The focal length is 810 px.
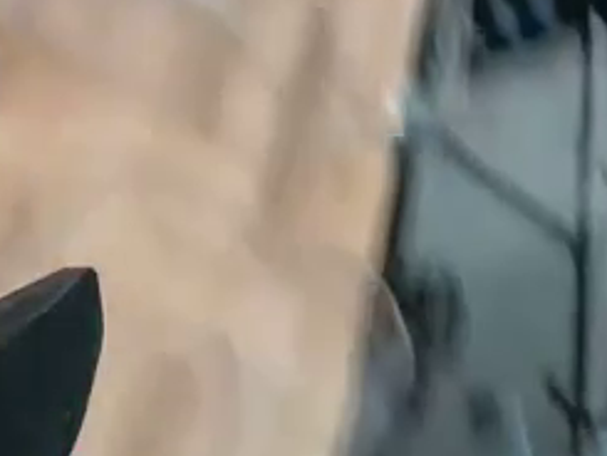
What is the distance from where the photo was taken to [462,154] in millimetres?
2112

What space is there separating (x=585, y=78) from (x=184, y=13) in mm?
2531

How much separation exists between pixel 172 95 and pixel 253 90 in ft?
0.186

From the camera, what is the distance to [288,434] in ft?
1.405

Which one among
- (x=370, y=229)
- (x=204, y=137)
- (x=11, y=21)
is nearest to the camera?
(x=11, y=21)

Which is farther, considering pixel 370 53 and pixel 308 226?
pixel 370 53

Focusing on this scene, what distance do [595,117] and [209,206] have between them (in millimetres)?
2501

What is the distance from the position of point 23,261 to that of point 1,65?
9.0 centimetres

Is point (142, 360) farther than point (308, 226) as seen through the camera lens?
No

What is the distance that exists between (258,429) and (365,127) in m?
0.207

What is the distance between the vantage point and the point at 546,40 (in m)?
0.808

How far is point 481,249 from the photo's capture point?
2073mm

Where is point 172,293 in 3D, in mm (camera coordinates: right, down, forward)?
(-64, 31, 400)

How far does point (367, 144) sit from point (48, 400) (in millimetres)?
438

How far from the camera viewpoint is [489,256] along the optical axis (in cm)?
209.2

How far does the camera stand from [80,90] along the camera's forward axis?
0.389 metres

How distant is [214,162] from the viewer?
434 mm

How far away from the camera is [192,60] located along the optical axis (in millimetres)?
439

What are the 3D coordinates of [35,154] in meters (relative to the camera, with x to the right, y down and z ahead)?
(-0.121, -0.034, 0.367)

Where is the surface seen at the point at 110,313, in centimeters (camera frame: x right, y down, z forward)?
(-8.8, 3.9, 37.6)

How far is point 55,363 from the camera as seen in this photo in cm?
9.4

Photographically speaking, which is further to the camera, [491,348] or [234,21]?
[491,348]

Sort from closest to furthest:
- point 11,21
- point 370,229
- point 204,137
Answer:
point 11,21
point 204,137
point 370,229
